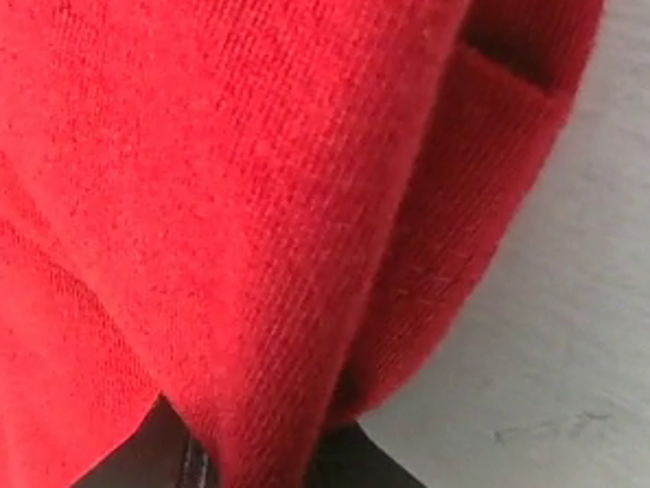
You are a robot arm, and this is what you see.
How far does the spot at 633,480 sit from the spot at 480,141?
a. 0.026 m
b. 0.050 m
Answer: b
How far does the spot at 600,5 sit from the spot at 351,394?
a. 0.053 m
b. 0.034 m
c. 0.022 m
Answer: a
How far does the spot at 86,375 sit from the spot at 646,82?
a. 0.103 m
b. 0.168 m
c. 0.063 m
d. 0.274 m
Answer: a
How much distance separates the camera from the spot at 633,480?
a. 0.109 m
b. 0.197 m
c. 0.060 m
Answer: a
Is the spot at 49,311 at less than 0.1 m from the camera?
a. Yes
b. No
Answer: b
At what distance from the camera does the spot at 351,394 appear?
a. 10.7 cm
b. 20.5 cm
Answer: a
